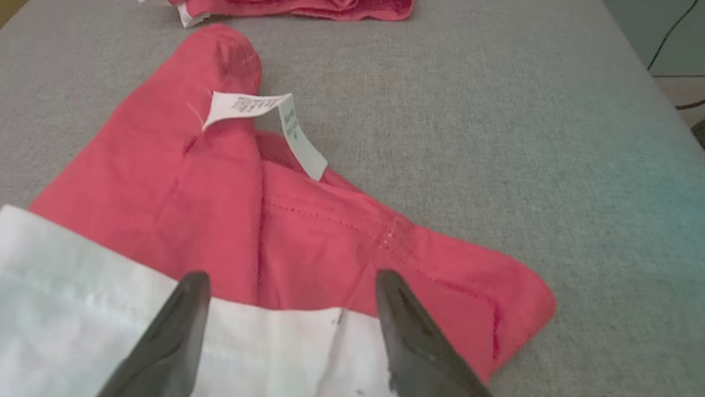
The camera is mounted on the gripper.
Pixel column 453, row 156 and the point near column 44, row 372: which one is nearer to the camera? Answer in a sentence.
Measured from the camera, the closer of pixel column 453, row 156 and the point near column 44, row 372 is the point near column 44, row 372.
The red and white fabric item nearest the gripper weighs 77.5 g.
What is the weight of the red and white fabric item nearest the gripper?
77.5 g
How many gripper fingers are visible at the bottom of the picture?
There are two gripper fingers.
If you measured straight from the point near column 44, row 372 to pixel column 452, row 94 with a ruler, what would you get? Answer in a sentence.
Taking depth into account, the point near column 44, row 372 and pixel column 452, row 94 are 20.8 centimetres apart.
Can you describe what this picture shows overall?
A red and white piece of fabric lies on a grey, cloth-like surface, with the dark tips of a gripper reaching in from the bottom. More red fabric is partly visible at the top edge. A dark cable can be seen in the upper right corner.
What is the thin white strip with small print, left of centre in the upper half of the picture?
A fabric label
